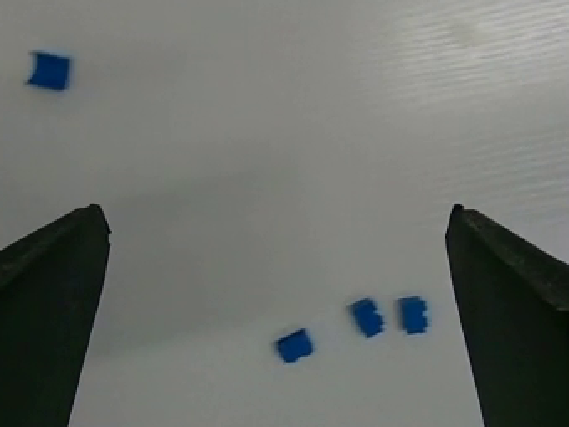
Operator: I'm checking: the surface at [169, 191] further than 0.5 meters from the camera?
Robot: no
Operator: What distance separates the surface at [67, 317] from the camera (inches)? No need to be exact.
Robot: Maybe 5 inches.
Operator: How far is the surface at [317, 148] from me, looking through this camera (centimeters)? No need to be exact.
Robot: Roughly 30 centimeters.
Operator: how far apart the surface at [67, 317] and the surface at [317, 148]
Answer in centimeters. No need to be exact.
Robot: Around 19 centimeters.
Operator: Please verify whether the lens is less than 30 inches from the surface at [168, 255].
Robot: yes
